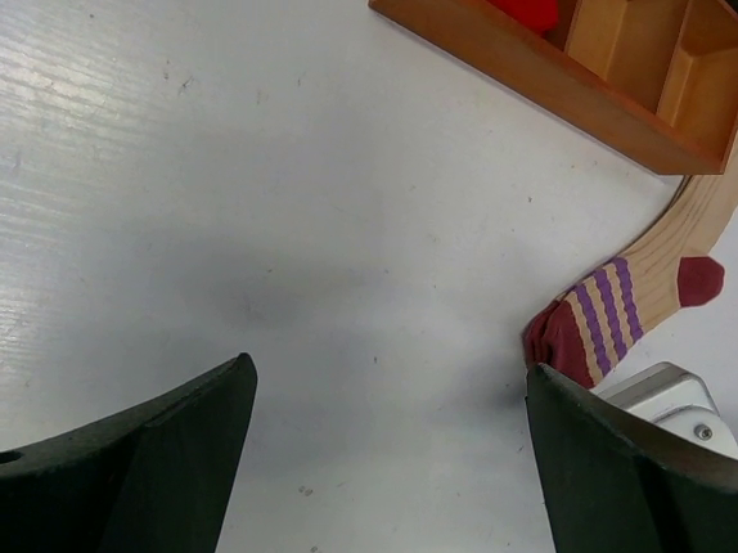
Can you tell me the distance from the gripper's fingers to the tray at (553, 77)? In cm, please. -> 20.8 cm
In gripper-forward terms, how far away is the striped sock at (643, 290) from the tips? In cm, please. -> 18.4 cm
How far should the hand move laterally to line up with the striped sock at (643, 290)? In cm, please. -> 18.6 cm right
